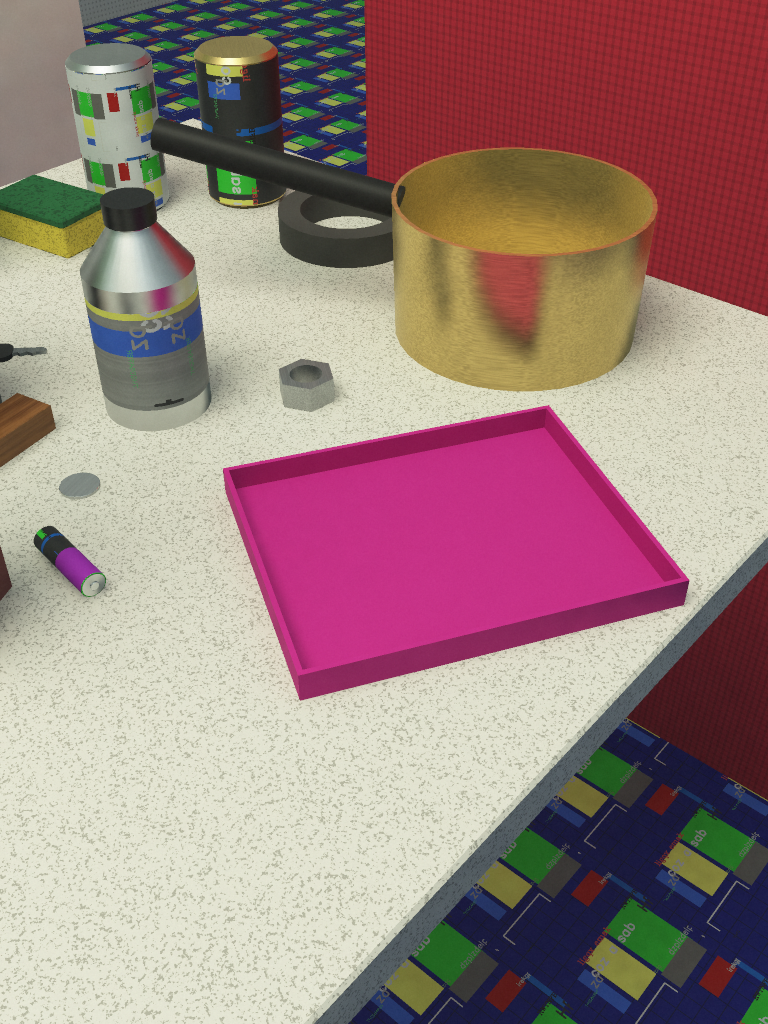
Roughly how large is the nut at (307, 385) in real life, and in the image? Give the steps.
Physical size ≈ 3.3 cm
Opposite edges: (280, 385), (333, 385)
Apparent size = 333 − 280 = 53 px
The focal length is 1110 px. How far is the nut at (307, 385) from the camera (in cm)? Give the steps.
Depth = focal length × physical size ÷ apparent size = 1110 × 3.3 ÷ 53 = 69.1 cm
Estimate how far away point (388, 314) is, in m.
0.792
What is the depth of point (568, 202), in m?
0.792
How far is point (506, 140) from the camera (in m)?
1.192
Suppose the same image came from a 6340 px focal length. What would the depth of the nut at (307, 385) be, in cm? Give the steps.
Depth = focal length × physical size ÷ apparent size = 6340 × 3.3 ÷ 53 = 394.8 cm
